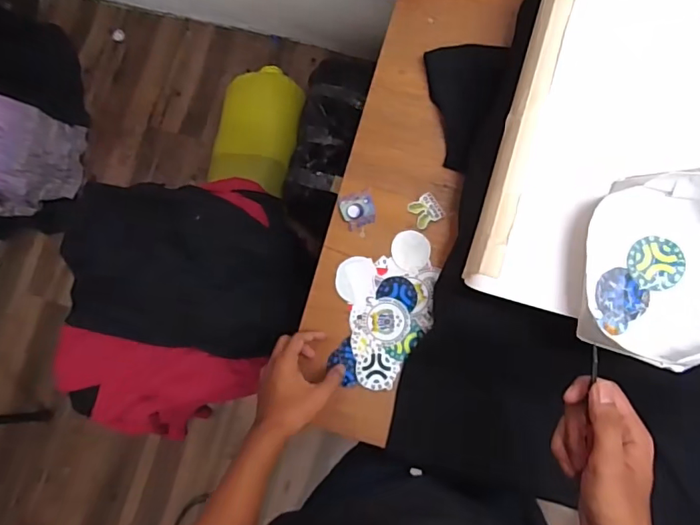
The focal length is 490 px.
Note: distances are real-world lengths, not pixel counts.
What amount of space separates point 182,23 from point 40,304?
1017mm

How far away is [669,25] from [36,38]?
1.82m

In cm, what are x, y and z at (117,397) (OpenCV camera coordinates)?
(-42.1, 24.5, 91.4)

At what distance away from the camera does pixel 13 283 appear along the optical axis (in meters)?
1.57

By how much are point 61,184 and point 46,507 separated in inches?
38.88

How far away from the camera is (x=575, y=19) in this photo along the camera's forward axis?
1.768 ft

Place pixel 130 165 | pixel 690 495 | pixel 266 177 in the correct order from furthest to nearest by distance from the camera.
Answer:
pixel 130 165, pixel 266 177, pixel 690 495

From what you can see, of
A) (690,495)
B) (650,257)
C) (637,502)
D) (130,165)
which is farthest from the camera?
(130,165)

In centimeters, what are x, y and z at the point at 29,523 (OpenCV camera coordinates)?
(-95.6, 77.9, 151.1)

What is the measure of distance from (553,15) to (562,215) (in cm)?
23.4

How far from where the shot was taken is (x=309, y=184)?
130.4 centimetres

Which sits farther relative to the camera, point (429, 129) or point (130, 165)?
point (130, 165)

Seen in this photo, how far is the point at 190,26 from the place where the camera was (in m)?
1.66

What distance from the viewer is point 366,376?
67.9 cm

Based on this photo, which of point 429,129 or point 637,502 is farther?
point 429,129

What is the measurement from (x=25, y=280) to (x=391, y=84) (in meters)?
1.40

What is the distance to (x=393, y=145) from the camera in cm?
72.1

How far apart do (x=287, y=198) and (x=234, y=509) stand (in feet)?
3.10

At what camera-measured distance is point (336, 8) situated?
1.82 meters

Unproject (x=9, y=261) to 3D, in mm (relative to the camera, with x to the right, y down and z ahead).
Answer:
(-1061, -3, 1585)

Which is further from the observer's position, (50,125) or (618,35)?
(50,125)

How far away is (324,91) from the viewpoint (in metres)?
1.38

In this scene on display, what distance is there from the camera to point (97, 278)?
3.017 feet
